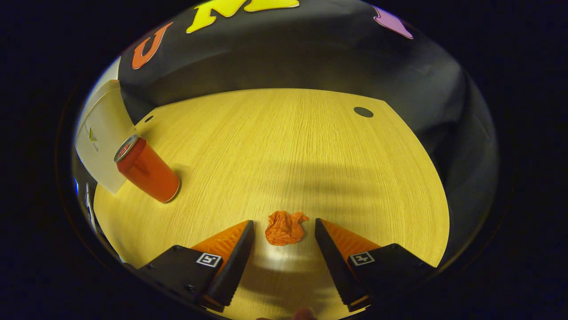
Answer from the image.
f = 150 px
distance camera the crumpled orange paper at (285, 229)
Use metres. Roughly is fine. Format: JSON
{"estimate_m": 0.14}
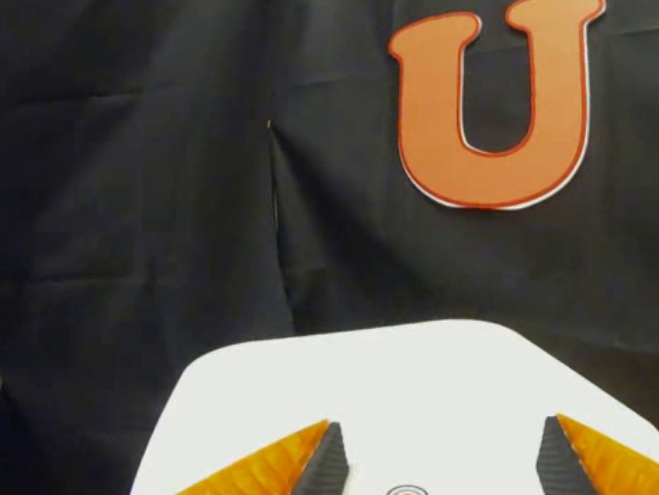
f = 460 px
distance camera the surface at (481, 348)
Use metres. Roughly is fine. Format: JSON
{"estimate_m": 0.22}
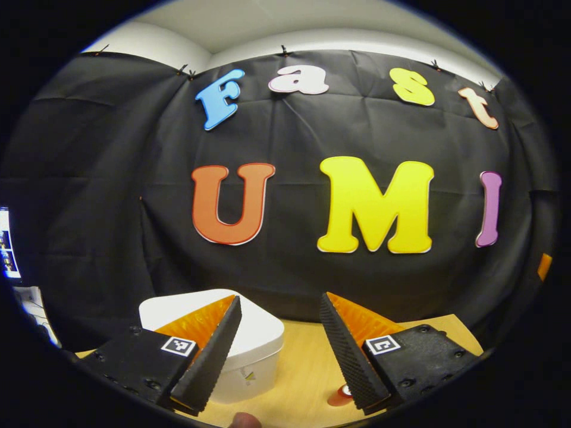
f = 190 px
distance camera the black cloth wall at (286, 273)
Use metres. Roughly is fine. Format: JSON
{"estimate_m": 0.53}
